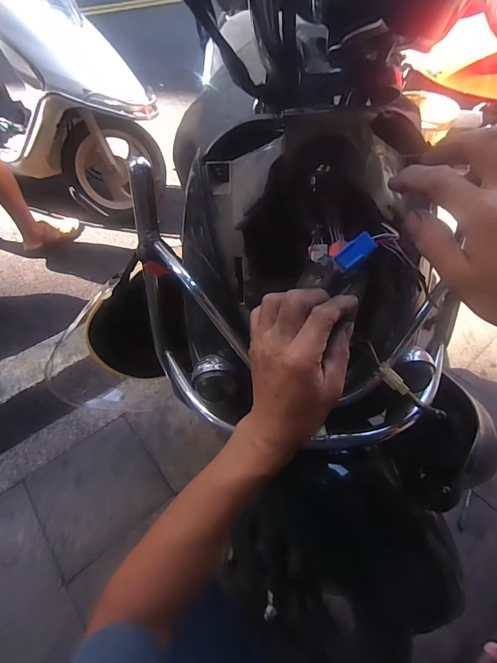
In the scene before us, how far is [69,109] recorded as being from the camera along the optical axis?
1.328 m

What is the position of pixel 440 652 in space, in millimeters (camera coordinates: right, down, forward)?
(385, 644, 701)

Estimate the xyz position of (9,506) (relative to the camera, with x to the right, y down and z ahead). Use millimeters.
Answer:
(-588, 431, 861)

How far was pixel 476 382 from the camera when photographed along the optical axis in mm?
1077

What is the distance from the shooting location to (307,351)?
0.268 metres

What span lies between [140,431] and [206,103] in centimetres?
80.9

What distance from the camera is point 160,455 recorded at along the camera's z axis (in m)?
0.982

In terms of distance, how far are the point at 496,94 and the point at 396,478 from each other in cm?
184.2

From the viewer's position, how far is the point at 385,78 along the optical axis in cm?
30.0

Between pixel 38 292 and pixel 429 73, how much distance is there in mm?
2082

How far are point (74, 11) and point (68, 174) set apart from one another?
1.828 ft

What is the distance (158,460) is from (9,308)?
3.505ft

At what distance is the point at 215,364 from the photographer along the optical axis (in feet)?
1.317

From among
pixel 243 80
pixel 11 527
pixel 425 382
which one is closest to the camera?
pixel 243 80

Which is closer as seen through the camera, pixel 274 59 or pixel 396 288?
pixel 274 59

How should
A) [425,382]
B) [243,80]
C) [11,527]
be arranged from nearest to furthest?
[243,80], [425,382], [11,527]

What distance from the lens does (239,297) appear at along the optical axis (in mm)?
349

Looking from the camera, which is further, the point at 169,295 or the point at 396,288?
the point at 169,295

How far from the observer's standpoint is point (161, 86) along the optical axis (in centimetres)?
140.2

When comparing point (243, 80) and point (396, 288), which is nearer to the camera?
point (243, 80)

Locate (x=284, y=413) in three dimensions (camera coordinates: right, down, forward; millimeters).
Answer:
(28, 65, 279)

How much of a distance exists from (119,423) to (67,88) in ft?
3.718

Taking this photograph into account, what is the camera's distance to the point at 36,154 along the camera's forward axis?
55.85 inches
